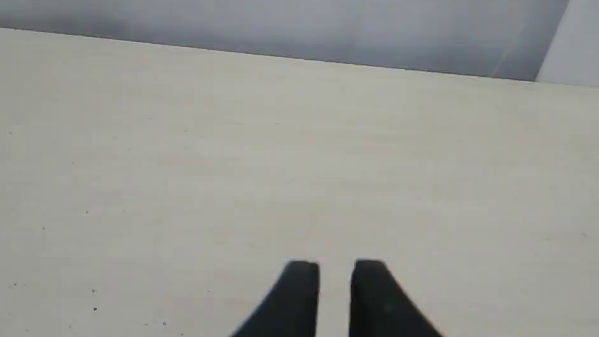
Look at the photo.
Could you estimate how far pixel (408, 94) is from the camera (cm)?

63.3 cm

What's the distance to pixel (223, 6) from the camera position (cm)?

66.6 cm

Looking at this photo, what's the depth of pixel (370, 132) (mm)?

550 mm

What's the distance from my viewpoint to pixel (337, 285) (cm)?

36.8 cm

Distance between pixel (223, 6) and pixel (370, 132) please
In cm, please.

24.7 cm

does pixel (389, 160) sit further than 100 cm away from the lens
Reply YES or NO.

NO

